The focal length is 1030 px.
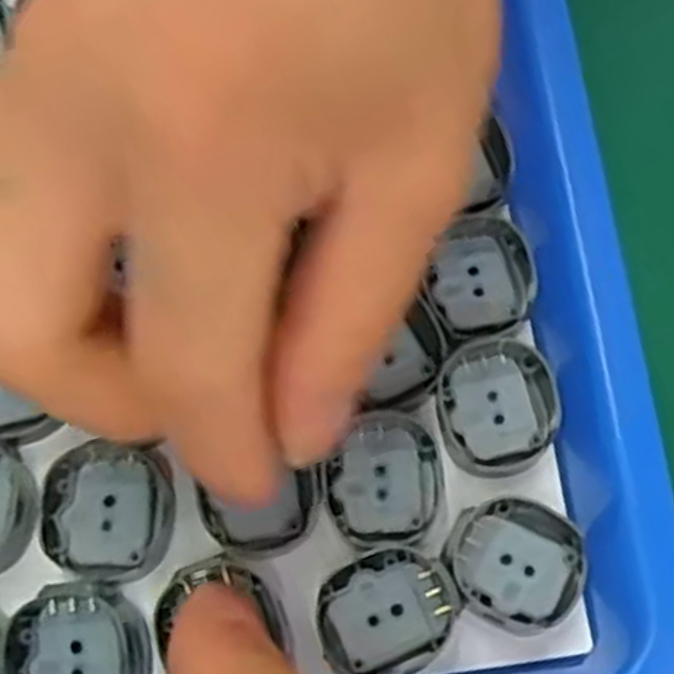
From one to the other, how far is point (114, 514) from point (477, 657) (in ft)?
0.267

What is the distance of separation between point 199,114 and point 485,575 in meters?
0.114

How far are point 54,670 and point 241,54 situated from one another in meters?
0.129

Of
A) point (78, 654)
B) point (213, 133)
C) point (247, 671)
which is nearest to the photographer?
point (213, 133)

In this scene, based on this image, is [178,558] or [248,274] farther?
[178,558]

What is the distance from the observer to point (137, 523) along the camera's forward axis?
8.46 inches

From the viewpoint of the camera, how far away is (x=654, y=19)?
0.908ft

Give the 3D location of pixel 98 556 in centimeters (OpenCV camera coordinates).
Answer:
(-4.9, 4.5, 21.3)

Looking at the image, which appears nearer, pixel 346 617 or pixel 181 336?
pixel 181 336

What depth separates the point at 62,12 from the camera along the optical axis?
15.3 centimetres

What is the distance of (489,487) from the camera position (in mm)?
222

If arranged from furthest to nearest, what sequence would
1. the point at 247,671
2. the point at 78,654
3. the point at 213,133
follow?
the point at 78,654, the point at 247,671, the point at 213,133

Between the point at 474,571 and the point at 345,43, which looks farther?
the point at 474,571

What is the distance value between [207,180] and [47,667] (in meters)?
0.114

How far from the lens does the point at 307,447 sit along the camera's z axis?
18.7 cm

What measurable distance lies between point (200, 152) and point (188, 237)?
0.039 ft

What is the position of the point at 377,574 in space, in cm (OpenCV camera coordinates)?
(0.8, 4.9, 20.9)

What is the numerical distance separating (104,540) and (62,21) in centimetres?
10.7

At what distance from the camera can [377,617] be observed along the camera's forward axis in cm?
20.6

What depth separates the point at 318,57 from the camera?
0.469 ft

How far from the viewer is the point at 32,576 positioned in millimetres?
218

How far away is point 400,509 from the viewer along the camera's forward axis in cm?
21.4

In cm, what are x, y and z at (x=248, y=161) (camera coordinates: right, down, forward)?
(-1.2, -2.4, 14.3)
